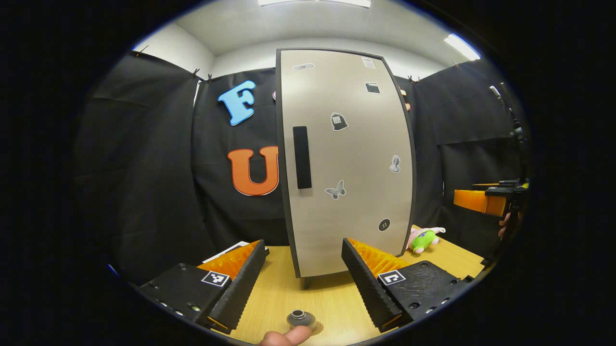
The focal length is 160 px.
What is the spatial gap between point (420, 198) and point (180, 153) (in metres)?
1.656

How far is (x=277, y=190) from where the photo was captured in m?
0.803

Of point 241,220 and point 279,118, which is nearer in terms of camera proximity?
point 279,118

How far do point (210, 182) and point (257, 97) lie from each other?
65.0 centimetres

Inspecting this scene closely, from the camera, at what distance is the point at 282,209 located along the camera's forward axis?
0.803 m

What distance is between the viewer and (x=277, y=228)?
0.801 meters

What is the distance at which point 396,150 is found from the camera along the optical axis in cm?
35.9

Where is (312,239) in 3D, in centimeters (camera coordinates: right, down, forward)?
(1.6, 18.7, 35.9)

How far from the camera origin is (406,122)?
14.09 inches

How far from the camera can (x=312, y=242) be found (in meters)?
0.361

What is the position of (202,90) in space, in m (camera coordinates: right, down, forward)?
(-0.743, -0.691, 0.756)

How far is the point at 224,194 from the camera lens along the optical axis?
0.773 meters

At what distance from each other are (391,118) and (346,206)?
0.982 feet

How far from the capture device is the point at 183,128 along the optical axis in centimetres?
65.9

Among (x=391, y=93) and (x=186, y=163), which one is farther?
(x=186, y=163)

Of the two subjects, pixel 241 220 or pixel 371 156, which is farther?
pixel 241 220

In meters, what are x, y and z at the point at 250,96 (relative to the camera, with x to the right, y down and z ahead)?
(-0.346, -0.556, 0.808)

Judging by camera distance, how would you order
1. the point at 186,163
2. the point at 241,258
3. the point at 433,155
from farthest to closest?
1. the point at 433,155
2. the point at 186,163
3. the point at 241,258

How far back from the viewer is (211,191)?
76.2cm

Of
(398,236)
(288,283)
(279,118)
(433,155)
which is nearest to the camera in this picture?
(279,118)

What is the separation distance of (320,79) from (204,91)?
0.951 metres

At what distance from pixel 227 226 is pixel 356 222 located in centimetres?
76.1

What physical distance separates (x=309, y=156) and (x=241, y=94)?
0.828 metres
